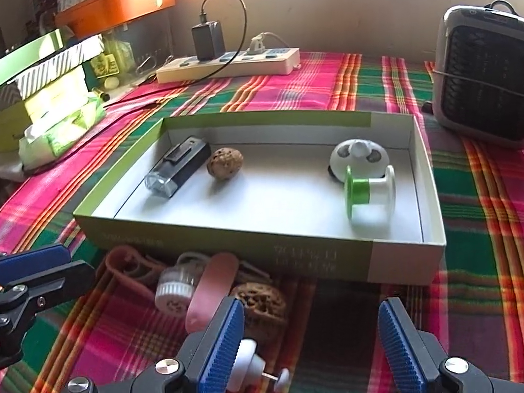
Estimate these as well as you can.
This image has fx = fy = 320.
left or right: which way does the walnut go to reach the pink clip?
left
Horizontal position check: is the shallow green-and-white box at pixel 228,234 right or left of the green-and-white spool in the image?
left
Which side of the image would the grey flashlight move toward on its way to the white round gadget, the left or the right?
right
